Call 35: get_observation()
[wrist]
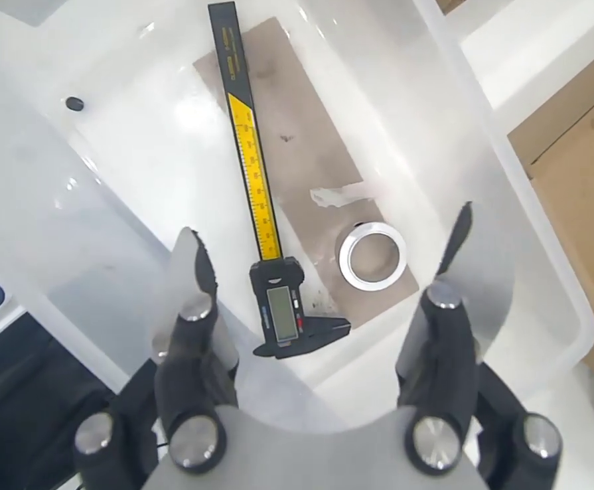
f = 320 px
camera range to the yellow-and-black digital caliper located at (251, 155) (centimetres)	20.1
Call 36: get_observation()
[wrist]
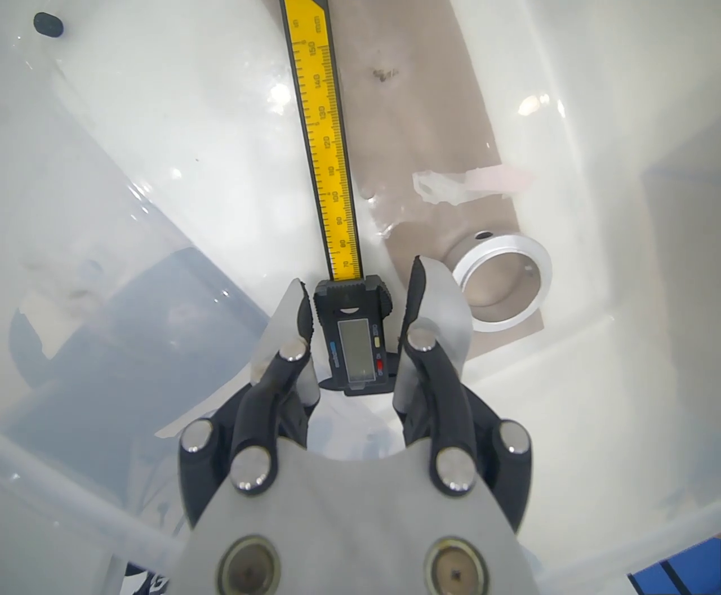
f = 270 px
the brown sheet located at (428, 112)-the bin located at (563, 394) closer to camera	brown sheet
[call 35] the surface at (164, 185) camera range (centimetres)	21.0
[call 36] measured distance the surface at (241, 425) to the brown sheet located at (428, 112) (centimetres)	12.4
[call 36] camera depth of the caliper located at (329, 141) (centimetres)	9.9
